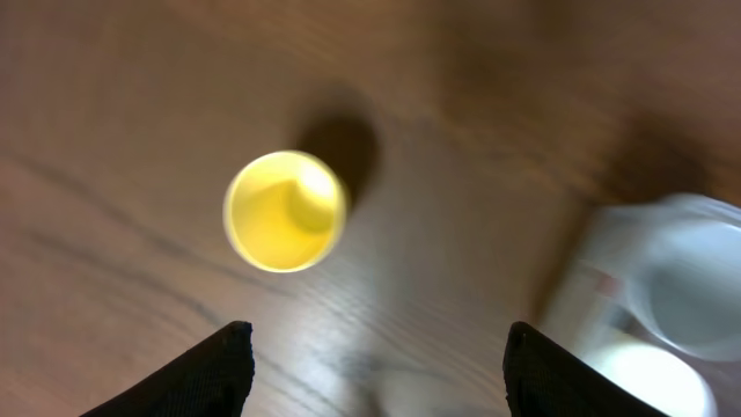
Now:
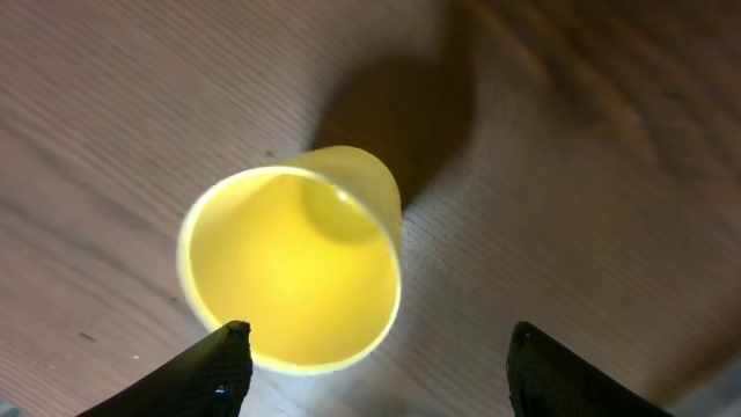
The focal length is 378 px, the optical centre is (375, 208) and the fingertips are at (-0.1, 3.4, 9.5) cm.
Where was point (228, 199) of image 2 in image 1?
[248, 186]
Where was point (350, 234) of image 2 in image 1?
[319, 226]
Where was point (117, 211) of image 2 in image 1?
[161, 245]
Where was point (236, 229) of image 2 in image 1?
[254, 213]
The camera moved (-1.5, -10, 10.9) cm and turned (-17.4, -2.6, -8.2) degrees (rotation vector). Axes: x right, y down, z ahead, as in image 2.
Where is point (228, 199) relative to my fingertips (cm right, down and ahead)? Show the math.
Match in image 1: (248, 186)
Lens distortion: small
With the camera's turn undone = (248, 186) rotated by (17.4, 2.6, 8.2) degrees = (271, 48)
Disparity in y = 48 − 199 = -151 px
Pixels from centre = 48 − 208 = -160 px
Depth = (focal length × move down − pixels from centre × move ahead) ÷ disparity = (378 × (-10) − (-160) × 10.9) ÷ (-151) = (-3780 − (-1744)) ÷ (-151) = -2036 ÷ (-151) = 13.5 cm
Right of the camera = (x − centre x) × depth ÷ focal length = (228 − 375) × 13.5 ÷ 378 = -5.2 cm
Down from the camera = (y − centre y) × depth ÷ focal length = (199 − 208) × 13.5 ÷ 378 = -0.3 cm
Offset = (right, down, depth) − fingertips = (-5.2, -0.3, 13.5) − (-0.1, 3.4, 9.5) = (-5.1, -3.7, 4.0) cm
Between the fingers? no
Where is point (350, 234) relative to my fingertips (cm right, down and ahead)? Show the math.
Match in image 1: (319, 226)
Lens distortion: small
With the camera's turn undone = (319, 226) rotated by (17.4, 2.6, 8.2) degrees = (341, 102)
Disparity in y = 102 − 234 = -132 px
Pixels from centre = 102 − 208 = -106 px
Depth = (focal length × move down − pixels from centre × move ahead) ÷ disparity = (378 × (-10) − (-106) × 10.9) ÷ (-132) = (-3780 − (-1155.4)) ÷ (-132) = -2624.6 ÷ (-132) = 19.9 cm
Right of the camera = (x − centre x) × depth ÷ focal length = (350 − 375) × 19.9 ÷ 378 = -1.3 cm
Down from the camera = (y − centre y) × depth ÷ focal length = (234 − 208) × 19.9 ÷ 378 = 1.4 cm
Offset = (right, down, depth) − fingertips = (-1.3, 1.4, 19.9) − (-0.1, 3.4, 9.5) = (-1.2, -2.0, 10.4) cm
Between the fingers? no
